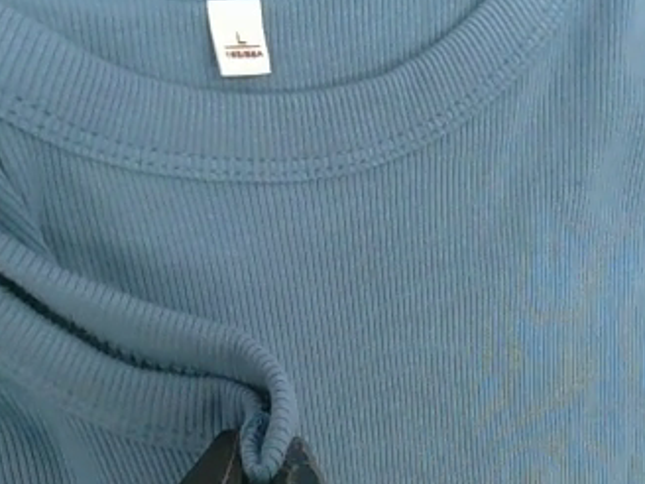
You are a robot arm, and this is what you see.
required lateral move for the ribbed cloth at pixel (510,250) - Right.
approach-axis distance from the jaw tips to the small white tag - 3in.
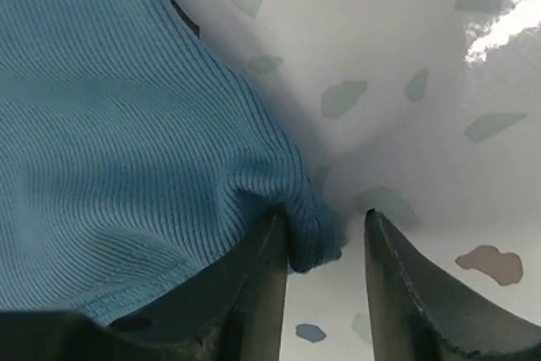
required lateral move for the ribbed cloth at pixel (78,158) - Left.
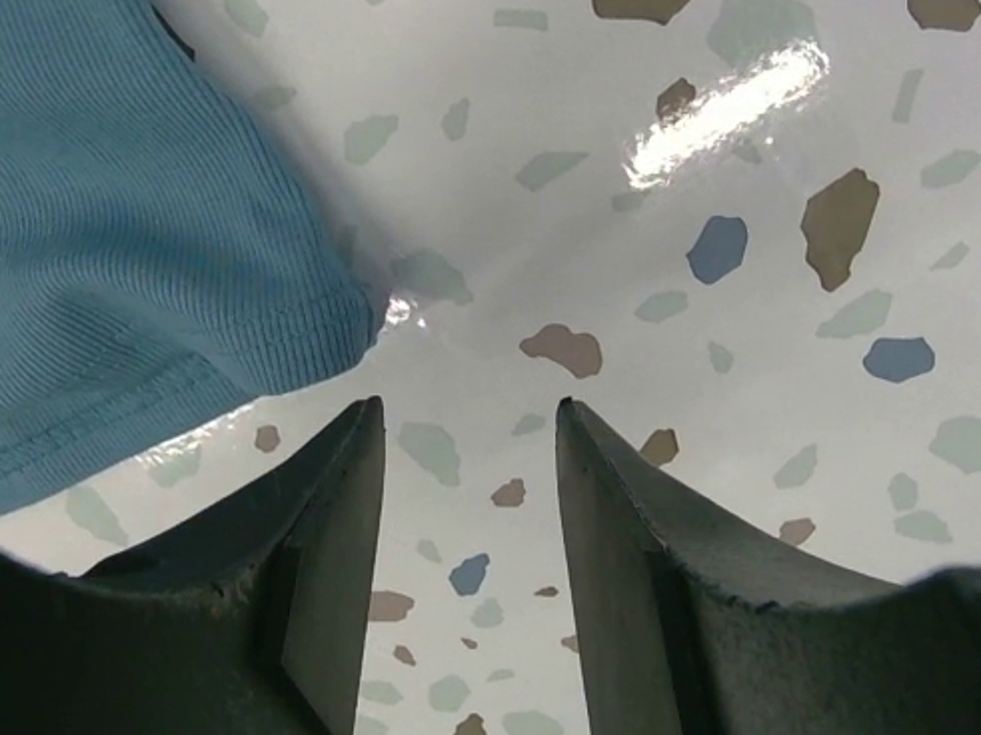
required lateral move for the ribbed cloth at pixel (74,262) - Left.
